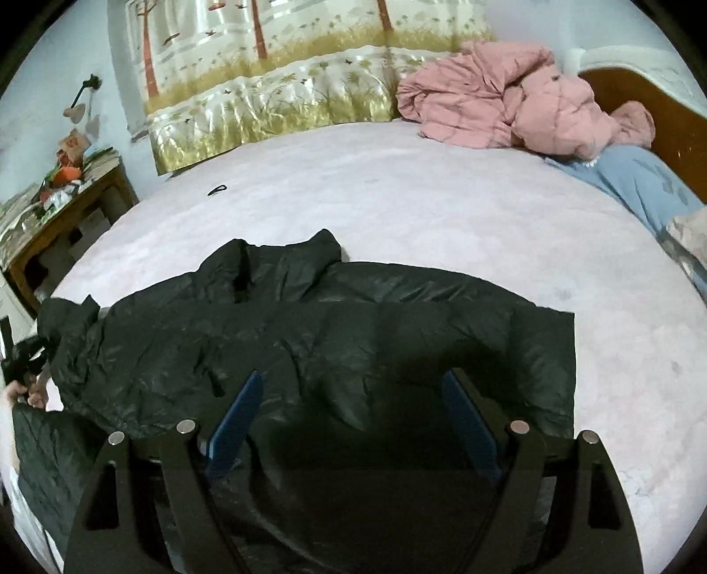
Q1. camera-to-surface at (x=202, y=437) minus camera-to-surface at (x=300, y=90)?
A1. Just about -784 millimeters.

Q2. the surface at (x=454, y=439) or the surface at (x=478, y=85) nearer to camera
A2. The surface at (x=454, y=439), by the look of it.

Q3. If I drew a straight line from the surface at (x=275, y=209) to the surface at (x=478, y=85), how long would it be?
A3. Roughly 714 millimeters in a straight line.

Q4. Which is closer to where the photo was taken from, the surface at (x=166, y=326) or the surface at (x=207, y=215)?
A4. The surface at (x=166, y=326) is the nearer one.

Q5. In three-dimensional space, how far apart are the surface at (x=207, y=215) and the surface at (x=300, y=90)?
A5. 749 millimeters

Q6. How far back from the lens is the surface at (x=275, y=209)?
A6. It's roughly 453 millimeters from the lens.

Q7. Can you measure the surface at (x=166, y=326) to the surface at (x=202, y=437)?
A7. My estimate is 246 millimeters.

